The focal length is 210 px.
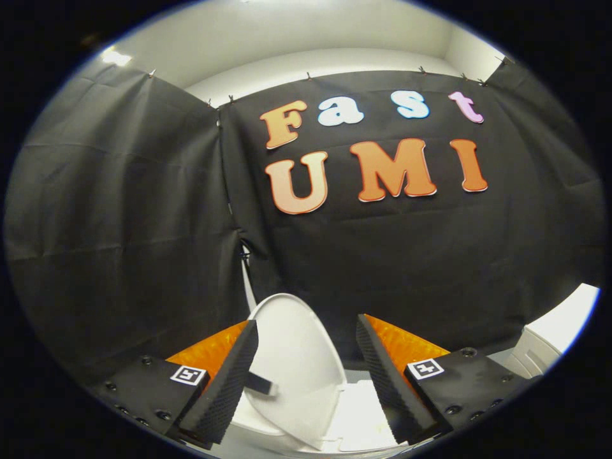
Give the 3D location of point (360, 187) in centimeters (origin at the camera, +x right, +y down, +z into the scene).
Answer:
(25.2, -22.3, 92.9)

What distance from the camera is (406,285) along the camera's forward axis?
0.90 metres

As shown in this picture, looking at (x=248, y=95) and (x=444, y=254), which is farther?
(x=248, y=95)

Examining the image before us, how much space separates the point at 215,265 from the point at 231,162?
2.194 feet

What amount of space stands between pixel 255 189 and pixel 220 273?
0.56 metres

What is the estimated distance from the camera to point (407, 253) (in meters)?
0.88

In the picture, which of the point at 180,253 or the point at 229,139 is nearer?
the point at 180,253

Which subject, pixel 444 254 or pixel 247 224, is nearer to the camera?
pixel 444 254

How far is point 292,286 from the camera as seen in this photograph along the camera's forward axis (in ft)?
3.81

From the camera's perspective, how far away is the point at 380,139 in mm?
895

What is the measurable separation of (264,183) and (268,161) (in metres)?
0.14

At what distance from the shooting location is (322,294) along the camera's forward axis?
3.540 ft

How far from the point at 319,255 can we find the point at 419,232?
1.645 feet

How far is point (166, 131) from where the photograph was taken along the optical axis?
0.70 m

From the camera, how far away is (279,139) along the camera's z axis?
1047mm

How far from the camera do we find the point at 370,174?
911mm

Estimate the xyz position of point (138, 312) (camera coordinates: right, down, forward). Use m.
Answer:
(-0.609, 0.336, 0.514)
